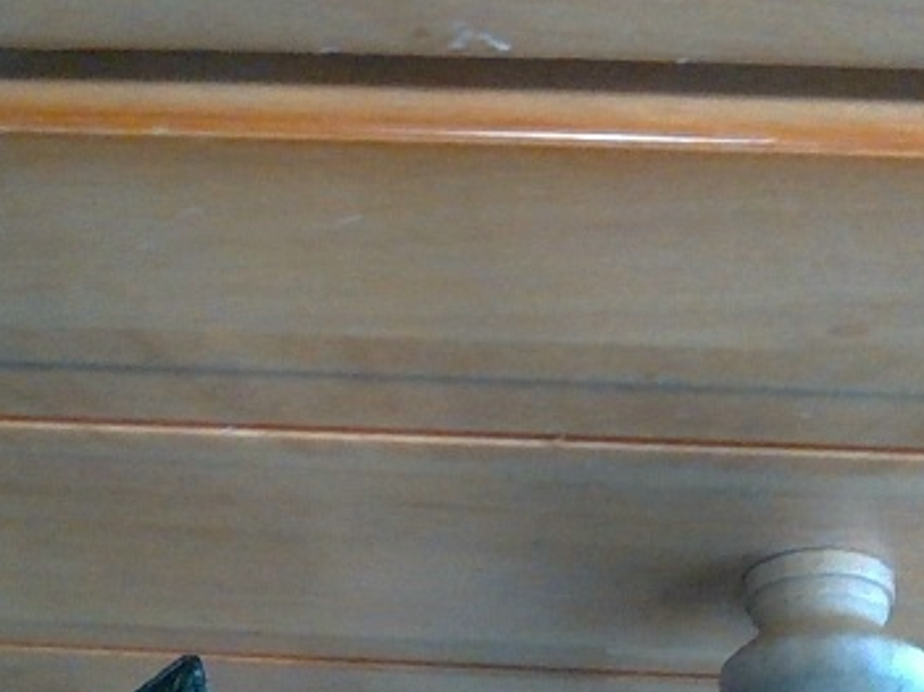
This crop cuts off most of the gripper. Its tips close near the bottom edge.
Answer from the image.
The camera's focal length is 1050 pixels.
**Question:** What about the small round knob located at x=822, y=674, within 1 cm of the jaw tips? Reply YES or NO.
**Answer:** NO

